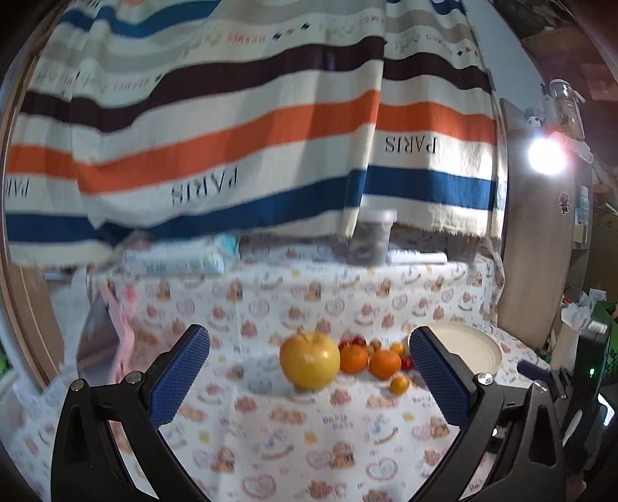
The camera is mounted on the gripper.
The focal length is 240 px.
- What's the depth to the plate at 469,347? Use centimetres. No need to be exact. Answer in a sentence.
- In this image, the depth of the plate at 469,347 is roughly 37 centimetres.
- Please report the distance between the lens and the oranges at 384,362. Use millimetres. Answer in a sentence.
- Along the camera's viewing axis, the oranges at 384,362 is 322 millimetres out.
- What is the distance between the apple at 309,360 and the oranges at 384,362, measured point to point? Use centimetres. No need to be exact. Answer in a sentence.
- A straight line from the apple at 309,360 to the oranges at 384,362 would be 12 centimetres long.
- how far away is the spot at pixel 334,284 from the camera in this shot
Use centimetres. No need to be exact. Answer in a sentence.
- The range from the camera to the spot at pixel 334,284 is 40 centimetres.
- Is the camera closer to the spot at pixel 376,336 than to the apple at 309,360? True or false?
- false
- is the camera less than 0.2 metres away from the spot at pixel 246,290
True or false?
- false
